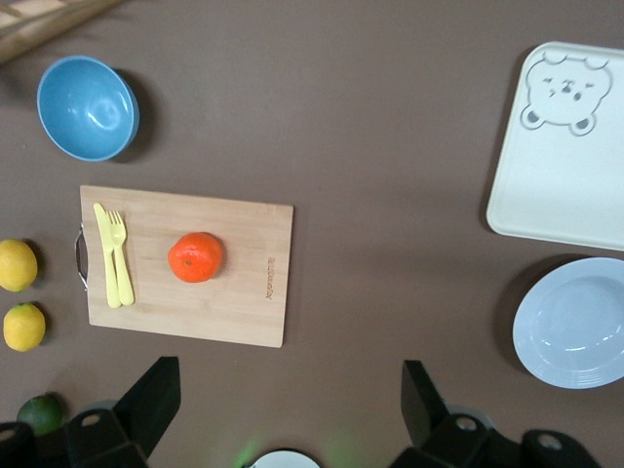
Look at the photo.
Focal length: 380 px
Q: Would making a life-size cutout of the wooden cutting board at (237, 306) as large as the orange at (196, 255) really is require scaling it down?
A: yes
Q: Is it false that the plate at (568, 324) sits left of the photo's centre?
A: yes
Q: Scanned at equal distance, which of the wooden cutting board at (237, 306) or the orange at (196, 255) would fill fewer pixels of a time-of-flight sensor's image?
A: the orange
